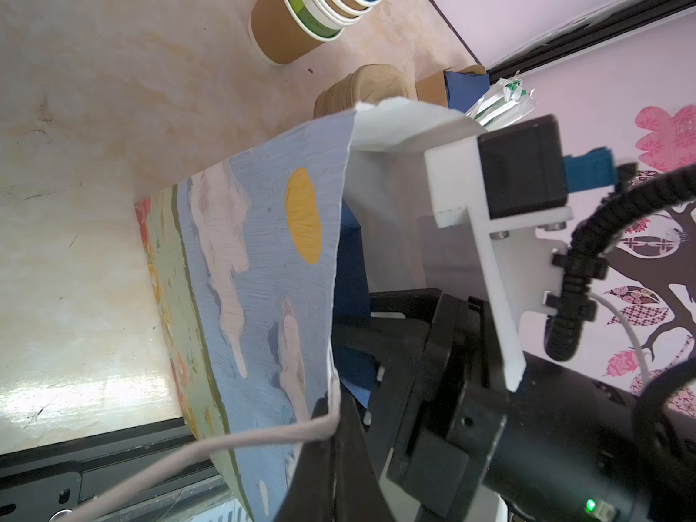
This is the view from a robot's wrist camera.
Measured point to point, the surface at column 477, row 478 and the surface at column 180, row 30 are 40.0 cm apart.
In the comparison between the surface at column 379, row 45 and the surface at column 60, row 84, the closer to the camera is the surface at column 60, row 84.
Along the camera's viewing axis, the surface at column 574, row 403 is 11.9 cm out.
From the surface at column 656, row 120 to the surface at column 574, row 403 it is 80.6 cm.
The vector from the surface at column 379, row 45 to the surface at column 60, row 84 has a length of 44.9 cm.
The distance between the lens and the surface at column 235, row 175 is 12.0 cm.
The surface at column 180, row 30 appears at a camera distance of 27.9 cm.
